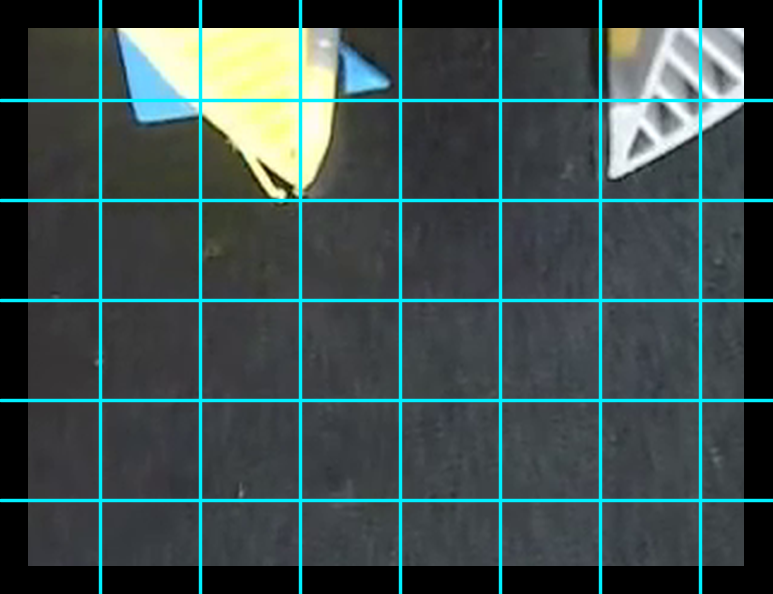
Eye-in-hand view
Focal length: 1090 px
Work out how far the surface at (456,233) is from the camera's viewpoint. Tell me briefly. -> That's 158 mm.
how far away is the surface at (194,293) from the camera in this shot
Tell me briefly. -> Roughly 166 mm.
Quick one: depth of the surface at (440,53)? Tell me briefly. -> It's about 153 mm away.
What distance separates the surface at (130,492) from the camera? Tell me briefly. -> Somewhere near 174 mm.
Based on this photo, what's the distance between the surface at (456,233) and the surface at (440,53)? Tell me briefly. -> Estimated: 25 mm.
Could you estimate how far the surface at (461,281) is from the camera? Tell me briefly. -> Maybe 160 mm.
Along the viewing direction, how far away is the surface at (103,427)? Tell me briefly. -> Depth: 172 mm.
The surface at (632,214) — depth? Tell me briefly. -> Its depth is about 154 mm.
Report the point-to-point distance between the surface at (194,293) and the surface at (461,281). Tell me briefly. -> They're about 39 mm apart.
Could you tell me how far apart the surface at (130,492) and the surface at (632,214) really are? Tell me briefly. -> I get 87 mm.
